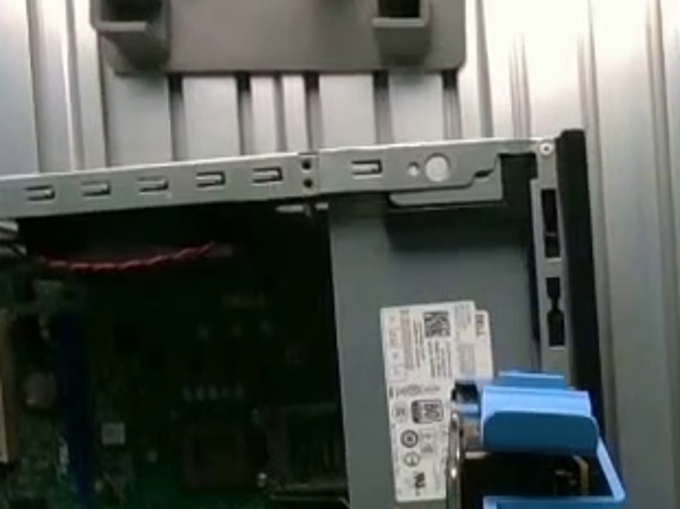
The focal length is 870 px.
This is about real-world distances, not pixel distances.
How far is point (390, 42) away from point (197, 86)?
4.58 inches

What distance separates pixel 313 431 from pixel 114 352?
121 millimetres

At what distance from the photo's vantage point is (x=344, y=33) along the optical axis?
0.51 meters

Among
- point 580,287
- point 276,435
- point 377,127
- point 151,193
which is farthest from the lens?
point 377,127

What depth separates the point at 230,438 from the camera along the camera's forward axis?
0.49m

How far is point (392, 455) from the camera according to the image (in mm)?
337

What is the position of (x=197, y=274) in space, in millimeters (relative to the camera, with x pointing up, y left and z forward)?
(-12, 78, 498)

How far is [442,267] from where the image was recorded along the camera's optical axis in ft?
1.12

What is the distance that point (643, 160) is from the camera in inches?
19.23

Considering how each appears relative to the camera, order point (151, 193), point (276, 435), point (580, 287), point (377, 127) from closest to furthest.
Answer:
1. point (580, 287)
2. point (151, 193)
3. point (276, 435)
4. point (377, 127)

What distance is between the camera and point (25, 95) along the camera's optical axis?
0.54 m

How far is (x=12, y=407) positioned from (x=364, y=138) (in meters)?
0.25

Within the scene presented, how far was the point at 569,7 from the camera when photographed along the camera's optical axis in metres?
0.50

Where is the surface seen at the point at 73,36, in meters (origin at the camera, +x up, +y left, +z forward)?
(0.124, 0.151, 0.541)

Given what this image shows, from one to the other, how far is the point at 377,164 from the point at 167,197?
80 millimetres

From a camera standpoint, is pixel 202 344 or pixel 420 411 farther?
pixel 202 344

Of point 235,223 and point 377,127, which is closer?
point 235,223

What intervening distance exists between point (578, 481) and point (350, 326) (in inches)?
9.07

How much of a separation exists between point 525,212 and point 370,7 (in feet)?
0.73

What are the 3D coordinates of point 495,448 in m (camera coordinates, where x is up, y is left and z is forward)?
(-0.027, -0.022, 0.117)

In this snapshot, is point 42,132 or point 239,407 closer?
point 239,407

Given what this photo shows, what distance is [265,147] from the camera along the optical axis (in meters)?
0.52

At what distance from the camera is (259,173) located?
34.0cm
